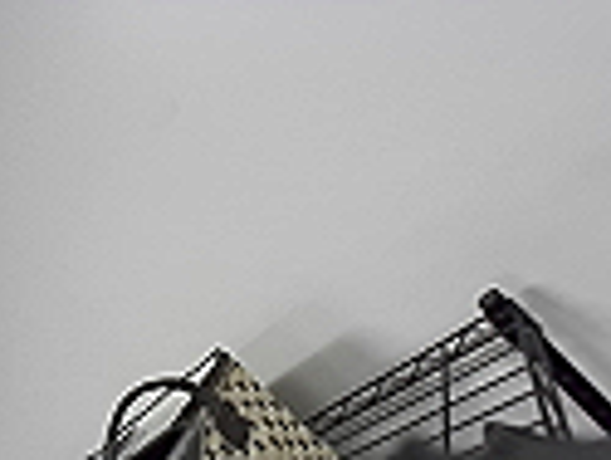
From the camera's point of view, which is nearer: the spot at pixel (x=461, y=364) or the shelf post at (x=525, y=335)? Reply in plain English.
Between the spot at pixel (x=461, y=364) and the shelf post at (x=525, y=335), the one more in the foreground is the shelf post at (x=525, y=335).
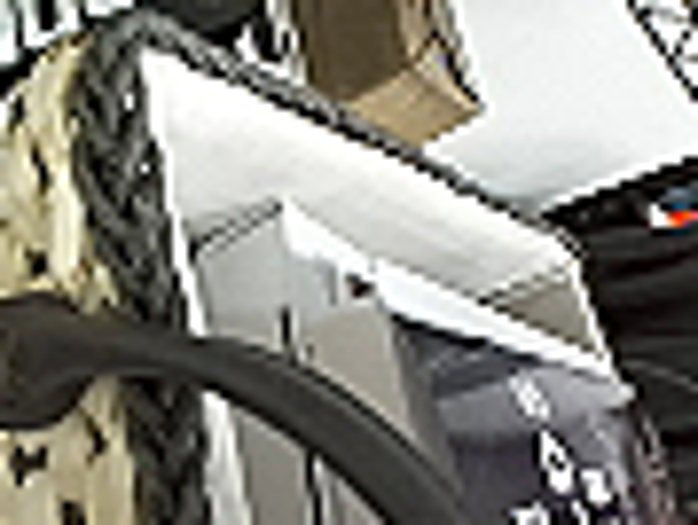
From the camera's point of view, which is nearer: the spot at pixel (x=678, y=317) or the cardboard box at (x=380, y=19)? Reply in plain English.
Between the spot at pixel (x=678, y=317) and the cardboard box at (x=380, y=19), the one more in the foreground is the cardboard box at (x=380, y=19).
